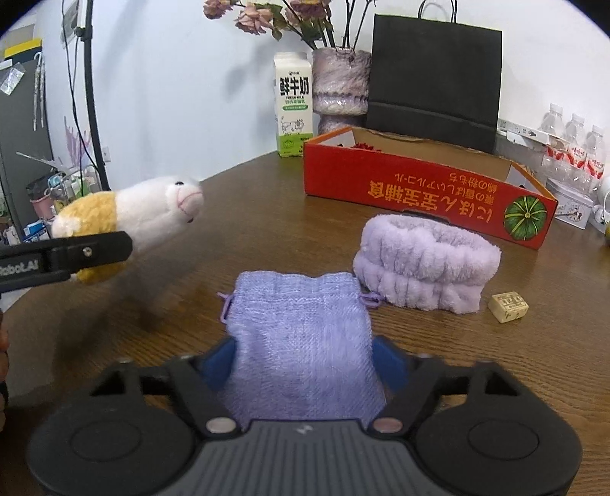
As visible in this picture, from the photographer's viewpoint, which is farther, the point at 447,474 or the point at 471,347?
the point at 471,347

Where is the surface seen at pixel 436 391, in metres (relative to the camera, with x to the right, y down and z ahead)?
(0.038, 0.034, 0.071)

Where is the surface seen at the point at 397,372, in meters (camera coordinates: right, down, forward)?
(0.036, 0.038, 0.103)

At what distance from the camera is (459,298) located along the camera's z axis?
17.4 centimetres

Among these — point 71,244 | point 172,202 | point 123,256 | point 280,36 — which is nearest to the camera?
point 71,244

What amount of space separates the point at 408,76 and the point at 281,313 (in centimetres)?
50.1

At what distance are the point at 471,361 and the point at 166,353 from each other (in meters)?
0.19

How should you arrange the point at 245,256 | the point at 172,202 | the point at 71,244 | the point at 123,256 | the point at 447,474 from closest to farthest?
1. the point at 447,474
2. the point at 71,244
3. the point at 123,256
4. the point at 172,202
5. the point at 245,256

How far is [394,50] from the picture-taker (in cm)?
38.6

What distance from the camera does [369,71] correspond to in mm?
453

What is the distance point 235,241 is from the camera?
274 millimetres

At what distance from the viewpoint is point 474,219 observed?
287 mm

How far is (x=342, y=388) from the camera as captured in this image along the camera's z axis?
0.410 ft

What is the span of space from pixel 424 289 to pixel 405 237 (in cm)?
3.7

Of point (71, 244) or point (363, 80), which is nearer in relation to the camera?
point (71, 244)

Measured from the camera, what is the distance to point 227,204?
35.4 cm

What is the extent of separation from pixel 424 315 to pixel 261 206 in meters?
0.24

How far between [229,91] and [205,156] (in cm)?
24.9

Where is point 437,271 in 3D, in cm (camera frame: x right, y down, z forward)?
(8.0, -0.2, 16.1)

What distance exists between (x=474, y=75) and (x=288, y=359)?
53.6 cm

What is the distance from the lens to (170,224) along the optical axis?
172mm

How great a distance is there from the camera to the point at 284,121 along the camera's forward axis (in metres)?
0.51

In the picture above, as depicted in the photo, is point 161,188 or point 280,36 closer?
point 161,188
